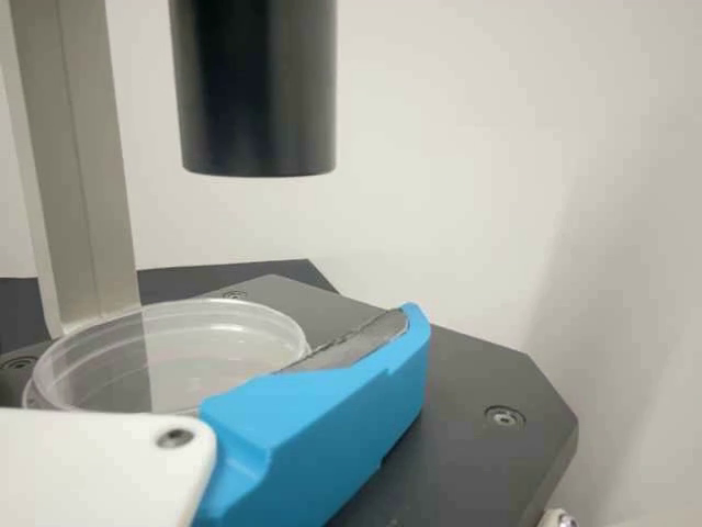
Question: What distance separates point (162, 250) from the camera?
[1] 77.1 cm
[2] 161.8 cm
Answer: [1]

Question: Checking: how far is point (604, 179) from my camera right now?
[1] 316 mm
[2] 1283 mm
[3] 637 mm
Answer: [1]

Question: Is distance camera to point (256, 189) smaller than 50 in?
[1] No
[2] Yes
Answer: [2]

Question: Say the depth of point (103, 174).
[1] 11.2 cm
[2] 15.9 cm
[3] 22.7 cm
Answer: [3]

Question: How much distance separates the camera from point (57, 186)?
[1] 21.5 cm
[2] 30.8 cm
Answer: [1]

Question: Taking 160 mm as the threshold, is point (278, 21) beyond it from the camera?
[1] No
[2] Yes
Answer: [1]

